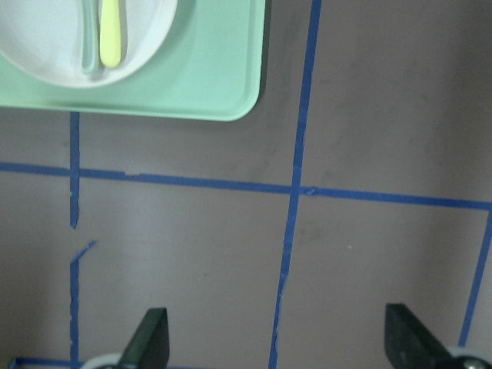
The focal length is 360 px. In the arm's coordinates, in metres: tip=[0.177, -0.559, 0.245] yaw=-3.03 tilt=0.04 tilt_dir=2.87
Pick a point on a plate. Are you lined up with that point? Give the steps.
Plate: at (40, 30)
Spot straight below the gripper: (251, 211)
Gap right in the picture ≈ -0.208 m
Gap up in the picture ≈ 0.193 m
Picture right, in the arm's axes = (cos(yaw), sin(yaw)) = (cos(-3.03), sin(-3.03)) = (-0.994, -0.111)
Picture up, in the arm's axes = (-sin(yaw), cos(yaw)) = (0.111, -0.994)
Move = gap right · picture right + gap up · picture up = -0.208 · (-0.994, -0.111) + 0.193 · (0.111, -0.994) = (0.228, -0.169) m
Target = tip + move = (0.177, -0.559) + (0.228, -0.169) = (0.405, -0.728) m
Distance to move = √(0.228² + (-0.169)²) = 0.284 m
Lined up (within 0.02 m)? 0.284 ≥ 0.02, so no
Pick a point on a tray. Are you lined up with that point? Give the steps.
Tray: at (202, 76)
Spot straight below the gripper: (251, 211)
Gap right in the picture ≈ -0.048 m
Gap up in the picture ≈ 0.146 m
Picture right, in the arm's axes = (cos(yaw), sin(yaw)) = (cos(-3.03), sin(-3.03)) = (-0.994, -0.111)
Picture up, in the arm's axes = (-sin(yaw), cos(yaw)) = (0.111, -0.994)
Move = gap right · picture right + gap up · picture up = -0.048 · (-0.994, -0.111) + 0.146 · (0.111, -0.994) = (0.064, -0.140) m
Target = tip + move = (0.177, -0.559) + (0.064, -0.140) = (0.241, -0.699) m
Distance to move = √(0.064² + (-0.140)²) = 0.154 m
Lined up (within 0.02 m)? 0.154 ≥ 0.02, so no
